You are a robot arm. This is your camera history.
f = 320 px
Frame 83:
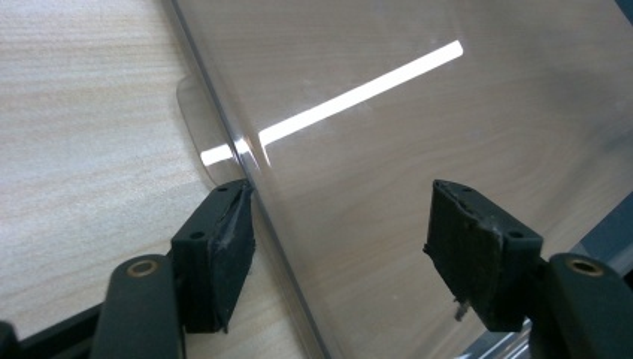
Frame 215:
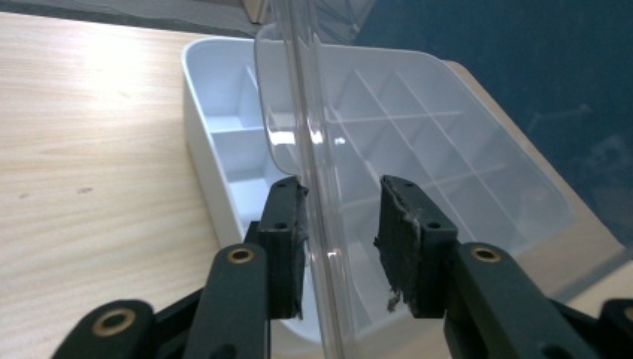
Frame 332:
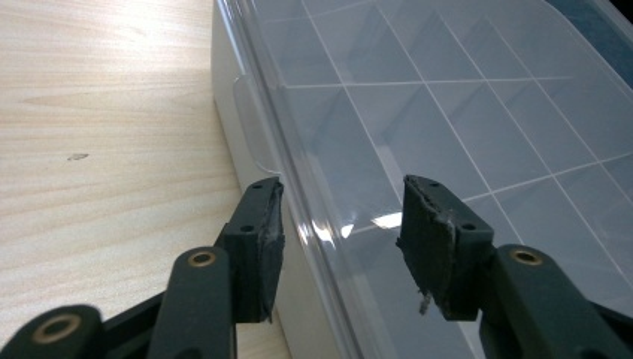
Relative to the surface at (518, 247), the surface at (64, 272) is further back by 74mm.
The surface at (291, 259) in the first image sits 97mm from the camera.
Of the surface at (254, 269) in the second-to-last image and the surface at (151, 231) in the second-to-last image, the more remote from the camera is the surface at (151, 231) in the second-to-last image.
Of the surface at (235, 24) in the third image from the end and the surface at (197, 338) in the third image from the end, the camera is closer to the surface at (197, 338) in the third image from the end.
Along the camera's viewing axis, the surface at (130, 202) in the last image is 167mm out.
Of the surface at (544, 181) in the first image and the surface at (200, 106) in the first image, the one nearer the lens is the surface at (200, 106) in the first image.
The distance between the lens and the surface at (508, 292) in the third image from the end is 67mm.
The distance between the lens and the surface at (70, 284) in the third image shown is 141mm.
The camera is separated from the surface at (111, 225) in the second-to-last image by 223mm.
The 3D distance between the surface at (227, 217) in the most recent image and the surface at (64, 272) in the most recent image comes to 76mm.
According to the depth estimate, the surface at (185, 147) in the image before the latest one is 284mm from the camera.
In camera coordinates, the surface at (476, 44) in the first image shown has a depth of 237mm.
